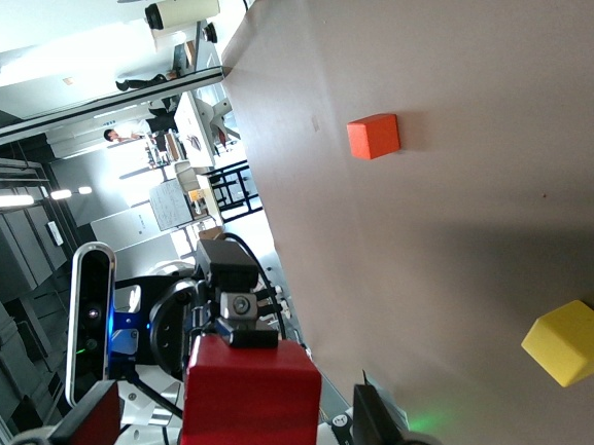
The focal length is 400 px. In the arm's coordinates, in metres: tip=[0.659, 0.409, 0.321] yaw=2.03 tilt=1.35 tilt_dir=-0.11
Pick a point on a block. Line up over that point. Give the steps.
Block: pixel (249, 421)
Spot straight below the gripper: right of the picture
Gap right in the picture ≈ 0.012 m (as if seen from straight overhead; perspective puts the point's pixel left of the landing spot)
Gap up in the picture ≈ 0.014 m
Picture right, in the arm's axes = (cos(yaw), sin(yaw)) = (cos(2.03), sin(2.03)) = (-0.443, 0.896)
Picture up, in the arm's axes = (-sin(yaw), cos(yaw)) = (-0.896, -0.443)
Move = gap right · picture right + gap up · picture up = 0.012 · (-0.443, 0.896) + 0.014 · (-0.896, -0.443) = (-0.018, 0.005) m
Goal = tip + move = (0.659, 0.409) + (-0.018, 0.005) = (0.641, 0.414) m
Length of the move = √((-0.018)² + 0.005²) = 0.019 m
Lined up before moving (within 0.02 m)? 0.019 < 0.02, so yes
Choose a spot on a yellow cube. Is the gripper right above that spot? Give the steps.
Yellow cube: pixel (562, 342)
Spot straight below the gripper: right of the picture
Gap right in the picture ≈ 0.048 m (as if seen from straight overhead; perspective puts the point's pixel left of the landing spot)
Gap up in the picture ≈ -0.167 m
Picture right, in the arm's axes = (cos(yaw), sin(yaw)) = (cos(2.03), sin(2.03)) = (-0.443, 0.896)
Picture up, in the arm's axes = (-sin(yaw), cos(yaw)) = (-0.896, -0.443)
Move = gap right · picture right + gap up · picture up = 0.048 · (-0.443, 0.896) + (-0.167) · (-0.896, -0.443) = (0.128, 0.117) m
Goal = tip + move = (0.659, 0.409) + (0.128, 0.117) = (0.787, 0.526) m
Length of the move = √(0.128² + 0.117²) = 0.173 m
Lined up (within 0.02 m)? 0.173 ≥ 0.02, so no
